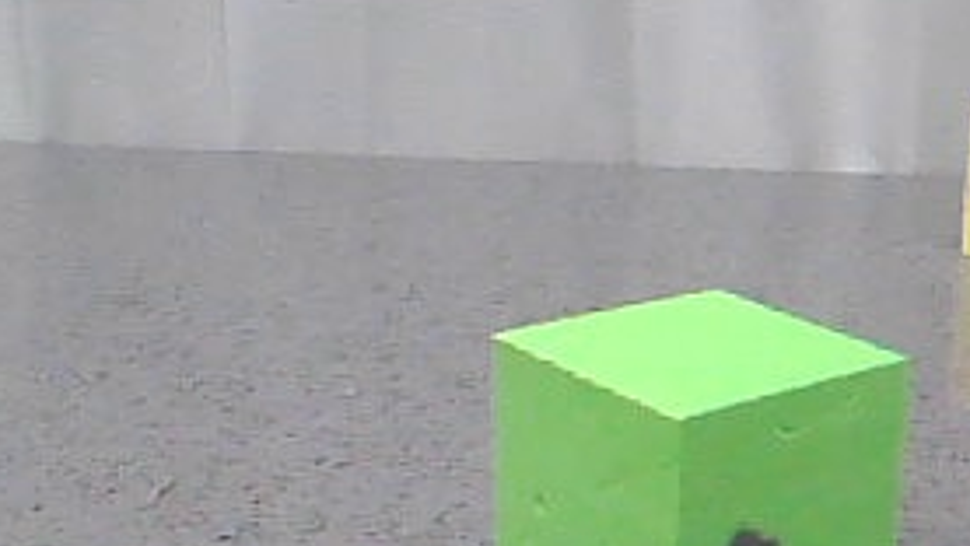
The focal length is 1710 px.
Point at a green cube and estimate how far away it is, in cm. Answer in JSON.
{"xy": [674, 425], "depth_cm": 30.2}
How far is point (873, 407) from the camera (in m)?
0.334
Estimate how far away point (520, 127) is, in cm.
77.7
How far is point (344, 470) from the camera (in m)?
0.431
